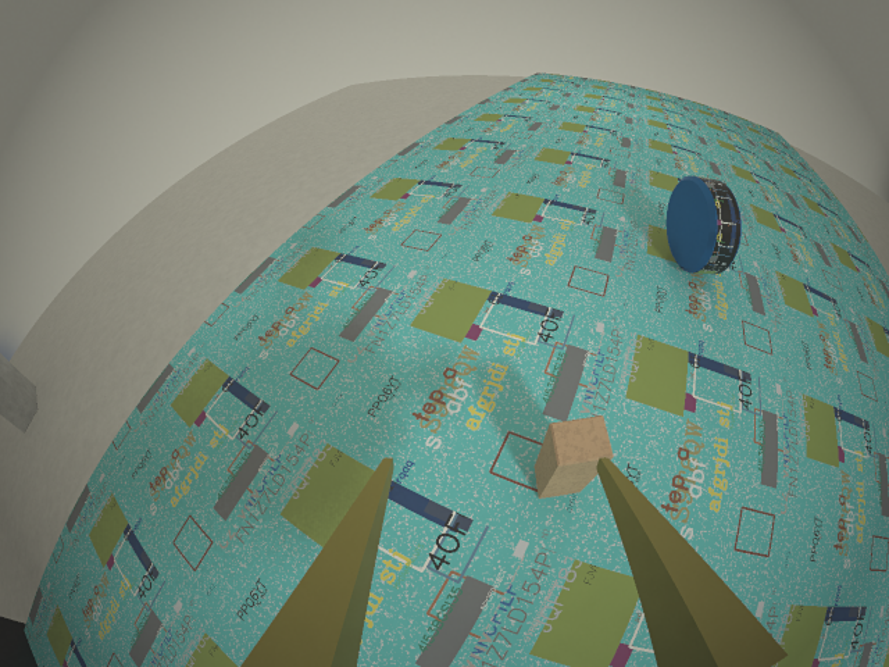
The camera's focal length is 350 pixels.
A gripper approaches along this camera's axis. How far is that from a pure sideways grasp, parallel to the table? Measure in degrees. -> 50
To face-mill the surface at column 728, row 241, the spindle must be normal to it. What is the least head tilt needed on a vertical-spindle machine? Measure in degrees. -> 72
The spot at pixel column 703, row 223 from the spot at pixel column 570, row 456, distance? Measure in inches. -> 9
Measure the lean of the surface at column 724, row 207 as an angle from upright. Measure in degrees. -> 54
